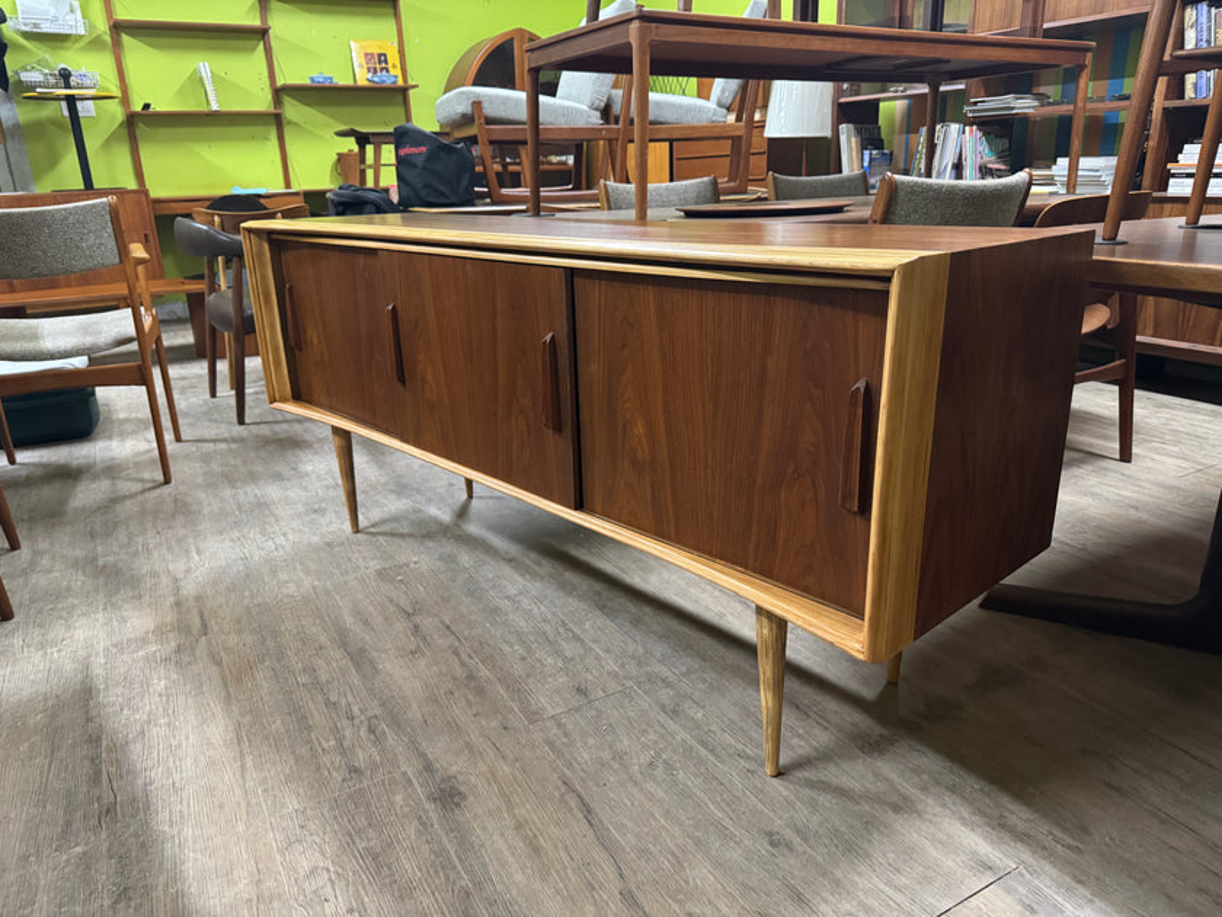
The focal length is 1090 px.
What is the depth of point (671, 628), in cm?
185.0
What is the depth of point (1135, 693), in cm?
167.7
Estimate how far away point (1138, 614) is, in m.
1.771
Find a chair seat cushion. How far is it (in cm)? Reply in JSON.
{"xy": [508, 108], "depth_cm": 414.3}
